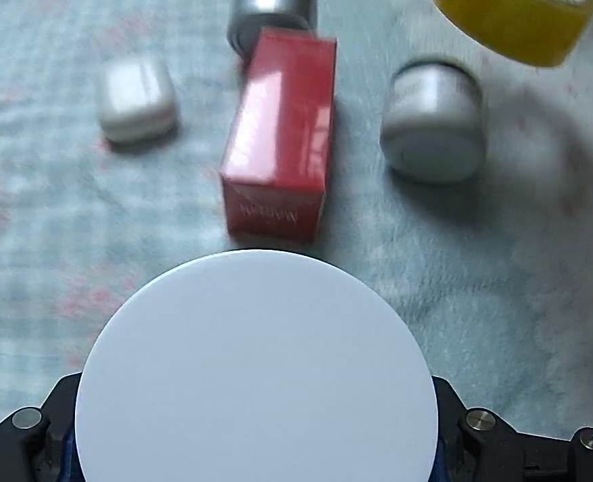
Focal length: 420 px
### quick check: the spot at pixel (x=165, y=110) or the spot at pixel (x=586, y=104) closer to cam?
spot at pixel (x=165, y=110)

### Please identify which of the spot at pixel (x=132, y=349) and the spot at pixel (x=577, y=89) is nearest the camera.
spot at pixel (x=132, y=349)

### Which is closer to the camera if you compare the spot at pixel (x=103, y=321) and the spot at pixel (x=147, y=50)?
spot at pixel (x=103, y=321)

### Determine whether the spot at pixel (x=19, y=275) is located at a distance greater than 0.08 m from the camera. Return a boolean.
true

### Measure how far the spot at pixel (x=586, y=104) and the spot at pixel (x=19, y=275) are from each other. Report lengths in m. Round it. Number only.
0.39

### How far off is the spot at pixel (x=577, y=89) from the spot at pixel (x=165, y=110), in m? Round it. Number only.
0.30

